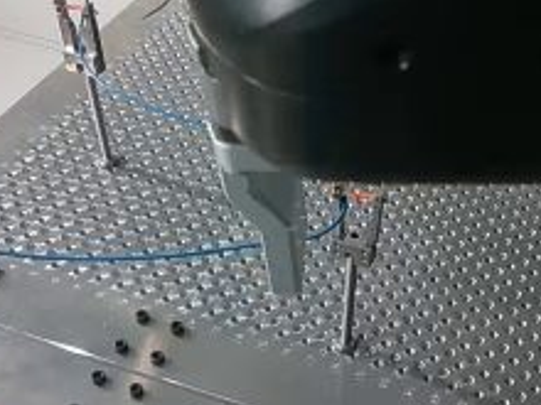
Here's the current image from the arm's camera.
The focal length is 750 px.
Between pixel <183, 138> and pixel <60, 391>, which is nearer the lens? pixel <60, 391>
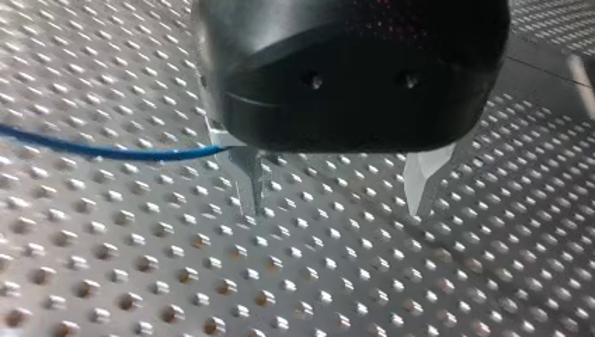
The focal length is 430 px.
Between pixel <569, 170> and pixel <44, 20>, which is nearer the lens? pixel <44, 20>
